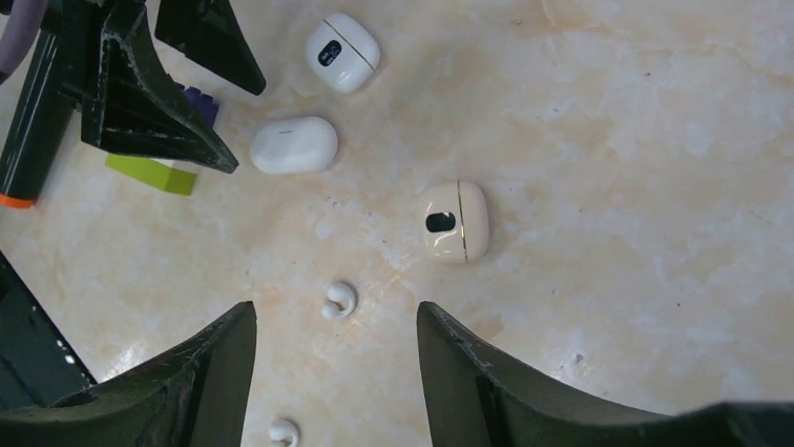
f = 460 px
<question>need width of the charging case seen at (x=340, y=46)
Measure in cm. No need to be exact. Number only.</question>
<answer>5</answer>
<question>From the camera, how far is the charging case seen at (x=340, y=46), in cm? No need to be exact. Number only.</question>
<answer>31</answer>
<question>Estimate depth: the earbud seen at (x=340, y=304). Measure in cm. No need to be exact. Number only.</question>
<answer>33</answer>
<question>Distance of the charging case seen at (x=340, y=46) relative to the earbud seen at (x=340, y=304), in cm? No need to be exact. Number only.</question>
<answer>18</answer>
